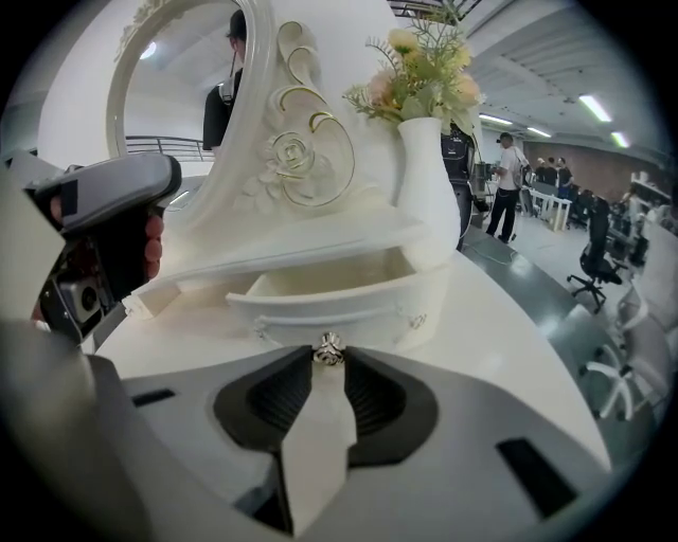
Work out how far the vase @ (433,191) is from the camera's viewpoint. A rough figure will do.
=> Maybe 18 cm.
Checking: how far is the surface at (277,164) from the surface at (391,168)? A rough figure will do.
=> Looks like 18 cm.
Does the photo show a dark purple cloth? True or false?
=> false
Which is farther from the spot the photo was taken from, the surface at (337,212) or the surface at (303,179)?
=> The surface at (337,212) lies farther out.
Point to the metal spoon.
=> I can't answer that: there isn't a metal spoon in the photo.
